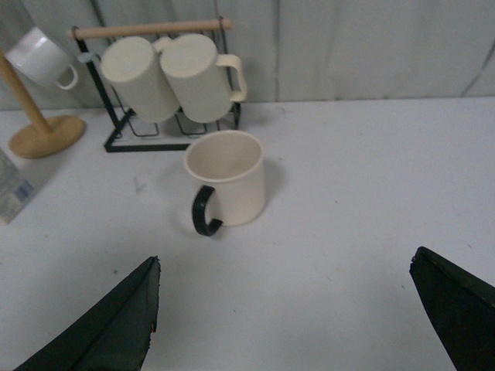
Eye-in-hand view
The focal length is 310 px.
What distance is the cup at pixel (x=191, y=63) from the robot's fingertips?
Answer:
The Euclidean distance from the gripper fingertips to the cup at pixel (x=191, y=63) is 13.9 in.
